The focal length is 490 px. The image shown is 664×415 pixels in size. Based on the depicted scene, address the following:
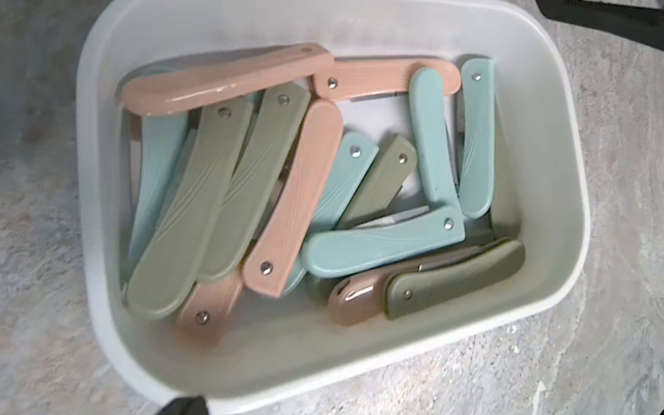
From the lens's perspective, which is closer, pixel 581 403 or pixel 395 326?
pixel 395 326

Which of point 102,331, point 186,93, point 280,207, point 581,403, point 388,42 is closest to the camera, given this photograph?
point 102,331

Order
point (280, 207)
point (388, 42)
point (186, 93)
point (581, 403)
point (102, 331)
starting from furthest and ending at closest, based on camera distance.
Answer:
point (581, 403), point (388, 42), point (280, 207), point (186, 93), point (102, 331)

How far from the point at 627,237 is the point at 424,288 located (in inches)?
8.38

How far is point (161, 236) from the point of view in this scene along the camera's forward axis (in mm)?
227

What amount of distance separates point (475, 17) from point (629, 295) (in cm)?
24.9

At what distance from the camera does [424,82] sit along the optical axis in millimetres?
288

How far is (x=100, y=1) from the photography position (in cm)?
25.6

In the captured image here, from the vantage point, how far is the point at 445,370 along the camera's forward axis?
0.305 metres

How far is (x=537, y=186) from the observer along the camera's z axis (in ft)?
0.975

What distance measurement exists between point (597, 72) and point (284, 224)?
284mm

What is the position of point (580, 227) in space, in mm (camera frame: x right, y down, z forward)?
(145, 13, 267)

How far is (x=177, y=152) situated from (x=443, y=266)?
0.474 feet

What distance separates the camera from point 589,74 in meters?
0.361

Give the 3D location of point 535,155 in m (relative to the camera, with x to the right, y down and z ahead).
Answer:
(0.131, -0.030, 0.297)

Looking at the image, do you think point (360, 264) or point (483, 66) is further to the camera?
point (483, 66)

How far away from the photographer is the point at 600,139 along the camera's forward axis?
0.360 m

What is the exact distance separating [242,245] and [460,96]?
0.163 metres

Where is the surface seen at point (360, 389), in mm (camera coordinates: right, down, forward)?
(19, 92, 288)

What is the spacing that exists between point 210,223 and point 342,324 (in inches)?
3.11

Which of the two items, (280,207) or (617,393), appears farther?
(617,393)

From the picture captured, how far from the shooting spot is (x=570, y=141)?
269mm

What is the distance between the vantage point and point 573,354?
338mm
